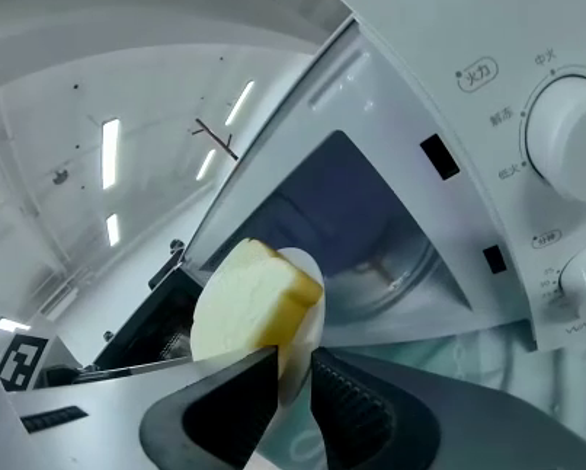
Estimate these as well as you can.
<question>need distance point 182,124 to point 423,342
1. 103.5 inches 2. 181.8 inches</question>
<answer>2</answer>
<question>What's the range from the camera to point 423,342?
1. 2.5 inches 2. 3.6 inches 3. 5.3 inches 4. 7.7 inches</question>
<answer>4</answer>
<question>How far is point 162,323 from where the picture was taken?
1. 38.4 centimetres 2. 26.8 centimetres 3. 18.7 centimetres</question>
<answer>2</answer>
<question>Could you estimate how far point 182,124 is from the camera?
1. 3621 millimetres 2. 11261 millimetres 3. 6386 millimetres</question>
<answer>1</answer>
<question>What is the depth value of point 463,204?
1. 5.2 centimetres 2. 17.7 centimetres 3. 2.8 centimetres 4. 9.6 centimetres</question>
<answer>4</answer>
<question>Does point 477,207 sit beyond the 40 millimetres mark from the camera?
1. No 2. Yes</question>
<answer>2</answer>
